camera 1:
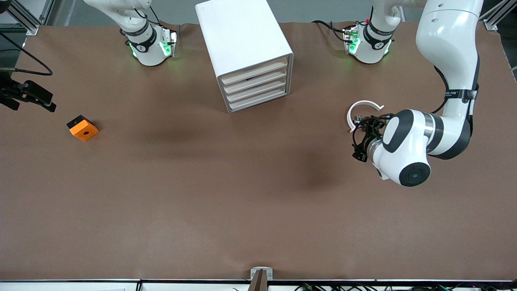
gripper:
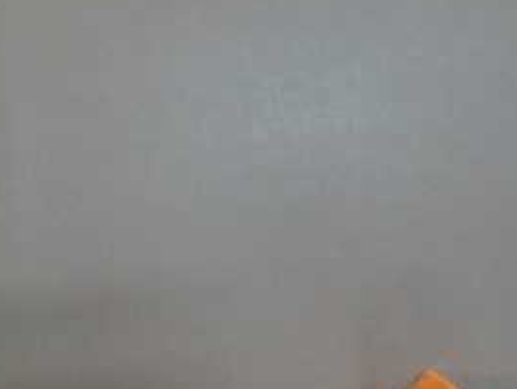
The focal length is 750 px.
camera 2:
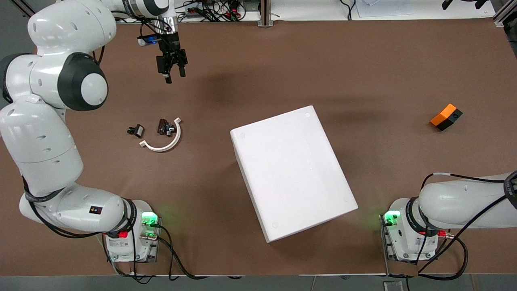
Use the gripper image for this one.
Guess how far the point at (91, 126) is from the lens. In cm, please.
59.3 centimetres

